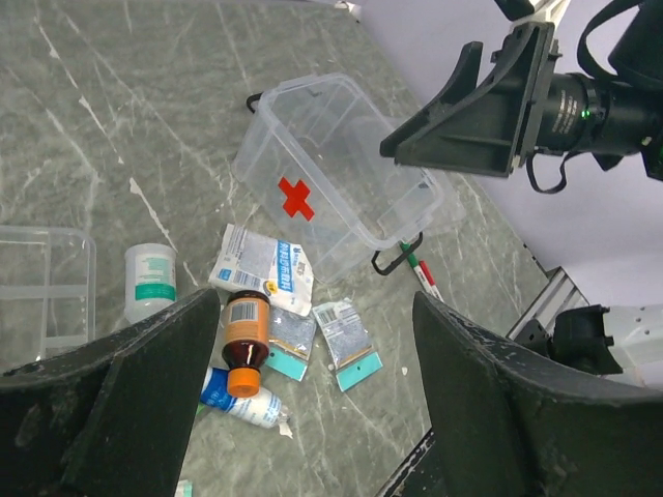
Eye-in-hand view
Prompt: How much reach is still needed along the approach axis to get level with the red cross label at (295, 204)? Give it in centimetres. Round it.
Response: 26 cm

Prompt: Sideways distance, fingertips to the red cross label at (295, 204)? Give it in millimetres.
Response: Left 44 mm

